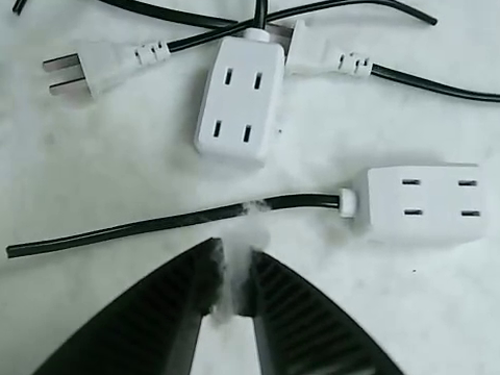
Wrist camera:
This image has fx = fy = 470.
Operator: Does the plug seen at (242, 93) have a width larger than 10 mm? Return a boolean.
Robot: true
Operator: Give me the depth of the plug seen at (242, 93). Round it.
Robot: 0.18 m
